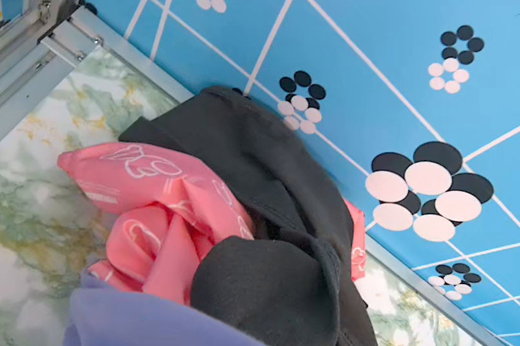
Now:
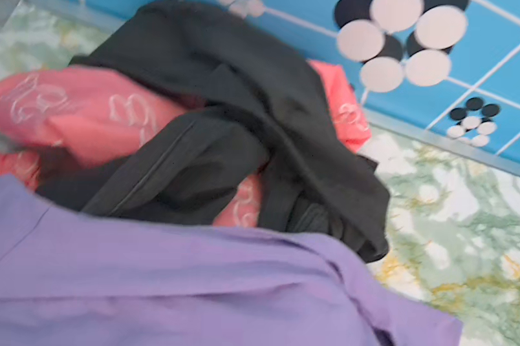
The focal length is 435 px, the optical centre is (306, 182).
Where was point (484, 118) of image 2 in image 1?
[464, 281]
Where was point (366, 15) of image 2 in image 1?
[400, 172]
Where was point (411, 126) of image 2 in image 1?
[399, 263]
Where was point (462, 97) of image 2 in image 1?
[452, 259]
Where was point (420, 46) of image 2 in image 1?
[435, 211]
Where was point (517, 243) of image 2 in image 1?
out of view
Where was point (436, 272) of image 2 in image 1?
out of view
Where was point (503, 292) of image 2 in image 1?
out of view
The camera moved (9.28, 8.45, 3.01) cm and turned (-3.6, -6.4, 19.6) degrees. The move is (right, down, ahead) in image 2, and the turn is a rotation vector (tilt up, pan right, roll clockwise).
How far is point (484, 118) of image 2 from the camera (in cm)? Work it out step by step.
Match in image 1: (464, 281)
Lens distortion: small, but non-square pixels can throw off triangulation
Depth by eye ≈ 61.2 cm
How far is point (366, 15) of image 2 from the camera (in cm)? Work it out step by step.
Match in image 1: (400, 172)
Lens distortion: small, but non-square pixels can throw off triangulation
Depth by eye ≈ 49.9 cm
